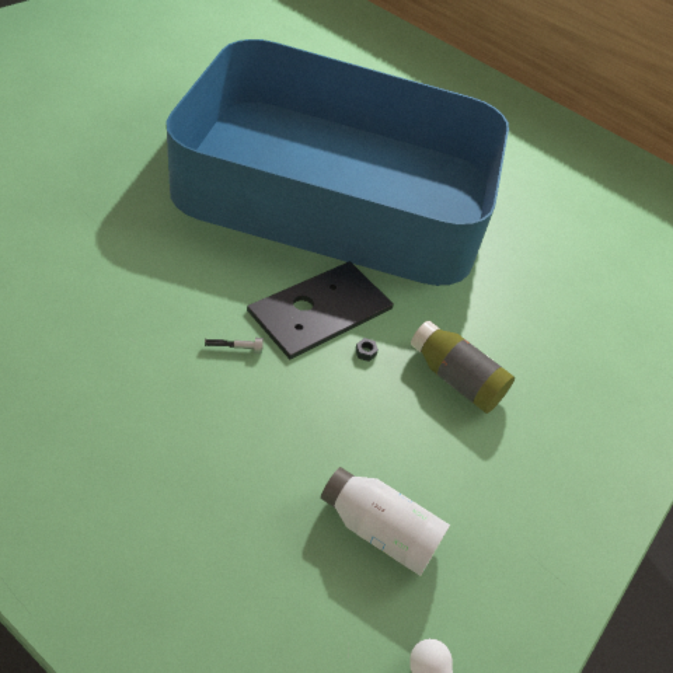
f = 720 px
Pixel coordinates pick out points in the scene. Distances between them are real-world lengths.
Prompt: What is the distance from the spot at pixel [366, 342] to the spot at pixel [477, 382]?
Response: 118mm

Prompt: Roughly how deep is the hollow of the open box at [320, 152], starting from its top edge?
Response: 86mm

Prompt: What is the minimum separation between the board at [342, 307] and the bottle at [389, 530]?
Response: 138mm

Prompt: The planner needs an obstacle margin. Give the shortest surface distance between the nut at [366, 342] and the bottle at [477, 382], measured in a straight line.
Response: 32mm

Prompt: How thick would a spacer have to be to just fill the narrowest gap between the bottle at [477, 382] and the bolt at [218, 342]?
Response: 142mm

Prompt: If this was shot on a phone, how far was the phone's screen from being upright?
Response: 49 degrees

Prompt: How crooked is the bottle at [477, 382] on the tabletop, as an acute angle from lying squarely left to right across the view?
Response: 44 degrees

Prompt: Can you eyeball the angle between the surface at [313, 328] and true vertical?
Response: 90 degrees

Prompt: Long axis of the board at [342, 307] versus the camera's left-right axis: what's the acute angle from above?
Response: 38 degrees

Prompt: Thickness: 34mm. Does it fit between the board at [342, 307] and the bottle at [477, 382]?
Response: yes

